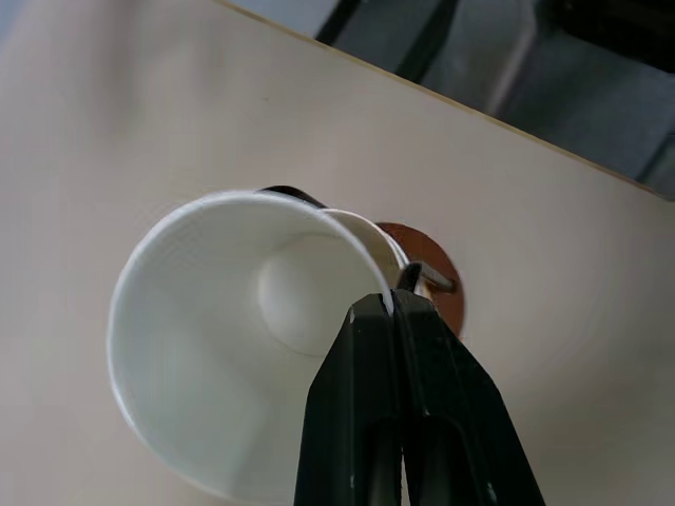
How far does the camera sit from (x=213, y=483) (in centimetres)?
9.4

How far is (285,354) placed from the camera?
15.1cm

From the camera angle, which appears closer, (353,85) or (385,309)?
(385,309)

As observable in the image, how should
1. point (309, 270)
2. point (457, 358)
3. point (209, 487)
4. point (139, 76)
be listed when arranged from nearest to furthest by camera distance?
point (457, 358), point (209, 487), point (309, 270), point (139, 76)

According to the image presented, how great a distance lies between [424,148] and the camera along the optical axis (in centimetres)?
26.8

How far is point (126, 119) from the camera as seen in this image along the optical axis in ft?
1.170

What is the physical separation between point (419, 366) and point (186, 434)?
0.067 meters

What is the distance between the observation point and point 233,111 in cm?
31.9

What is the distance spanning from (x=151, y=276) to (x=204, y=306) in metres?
0.029

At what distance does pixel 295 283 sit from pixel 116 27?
0.358m

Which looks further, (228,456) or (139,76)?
(139,76)

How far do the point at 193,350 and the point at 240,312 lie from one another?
0.026 m

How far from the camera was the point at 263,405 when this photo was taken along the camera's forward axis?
12.8cm

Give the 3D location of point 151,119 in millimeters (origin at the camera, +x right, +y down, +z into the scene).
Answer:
(-156, -114, 347)

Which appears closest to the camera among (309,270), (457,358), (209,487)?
(457,358)

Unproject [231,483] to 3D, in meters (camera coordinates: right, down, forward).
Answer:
(-0.025, 0.053, 0.096)

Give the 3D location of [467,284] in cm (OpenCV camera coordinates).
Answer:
(7.8, 1.8, 25.0)

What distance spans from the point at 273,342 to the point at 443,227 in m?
0.147

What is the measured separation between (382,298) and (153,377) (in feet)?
0.204

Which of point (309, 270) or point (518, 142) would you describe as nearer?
point (309, 270)

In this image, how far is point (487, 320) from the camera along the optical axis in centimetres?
24.5

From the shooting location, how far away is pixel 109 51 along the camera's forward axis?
370mm

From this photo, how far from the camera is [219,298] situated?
0.441 feet
